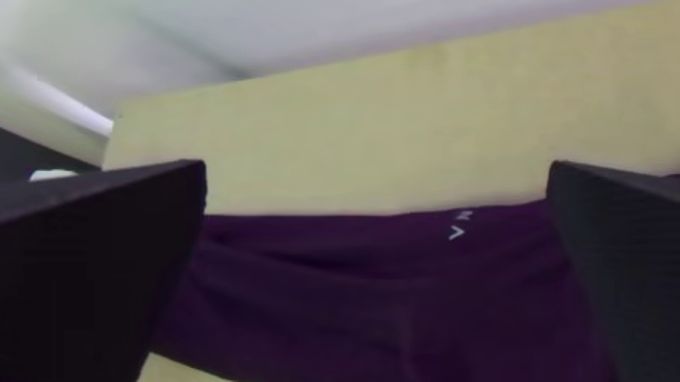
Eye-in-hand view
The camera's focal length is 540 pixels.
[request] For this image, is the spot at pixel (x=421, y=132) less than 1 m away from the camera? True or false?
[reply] true
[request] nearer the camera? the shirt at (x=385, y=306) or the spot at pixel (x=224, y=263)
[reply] shirt at (x=385, y=306)
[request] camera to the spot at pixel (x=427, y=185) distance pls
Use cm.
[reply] 43.4
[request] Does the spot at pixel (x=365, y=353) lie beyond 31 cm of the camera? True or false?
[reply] true
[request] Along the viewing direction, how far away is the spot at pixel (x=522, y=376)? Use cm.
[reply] 33.6
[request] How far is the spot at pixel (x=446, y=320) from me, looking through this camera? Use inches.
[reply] 15.1
